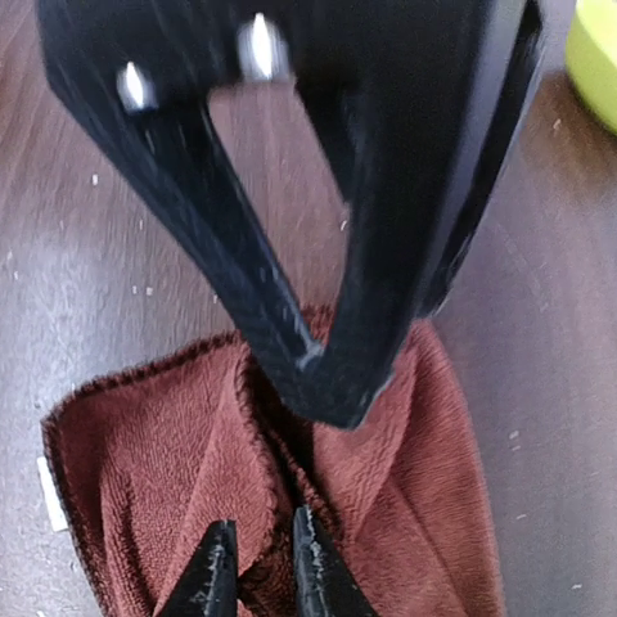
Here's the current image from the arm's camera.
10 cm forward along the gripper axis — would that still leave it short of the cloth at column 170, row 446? nope
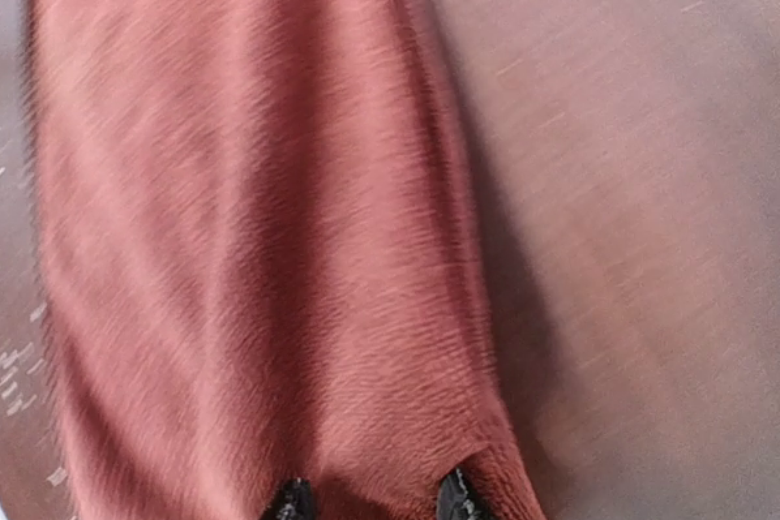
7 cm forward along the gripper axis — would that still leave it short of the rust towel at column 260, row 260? nope
